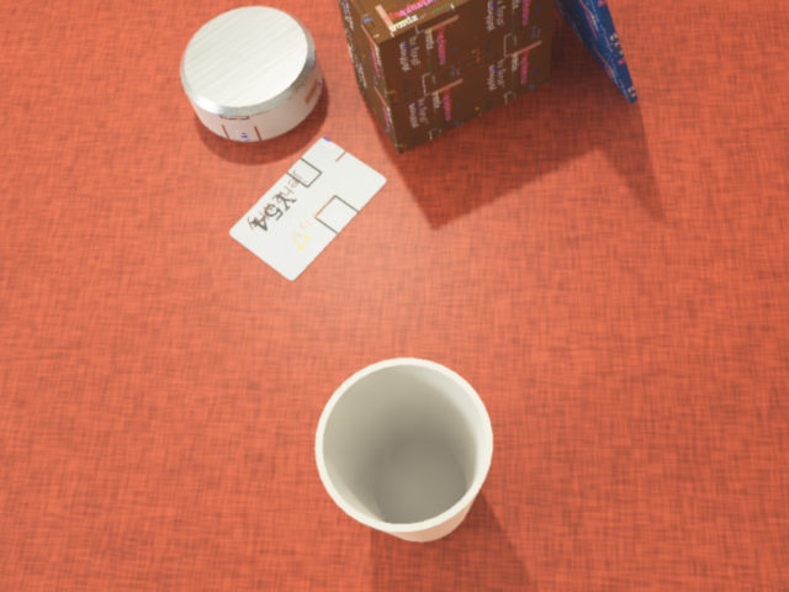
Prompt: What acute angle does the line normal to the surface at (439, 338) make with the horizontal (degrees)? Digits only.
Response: 90

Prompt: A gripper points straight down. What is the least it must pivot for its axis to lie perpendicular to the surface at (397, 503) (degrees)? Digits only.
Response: 0

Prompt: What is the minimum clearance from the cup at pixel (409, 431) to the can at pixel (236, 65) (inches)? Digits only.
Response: 8.1

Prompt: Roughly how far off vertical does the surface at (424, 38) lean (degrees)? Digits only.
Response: 0

